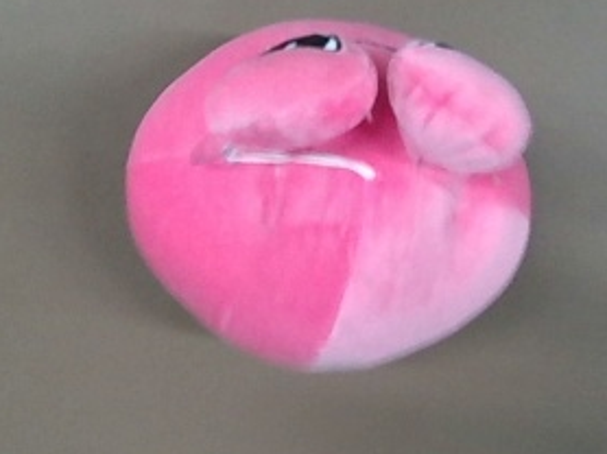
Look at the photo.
viewer distance to pixel x=156, y=389	48.6 cm
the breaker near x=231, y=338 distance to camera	not in frame
toy pixel	x=328, y=193
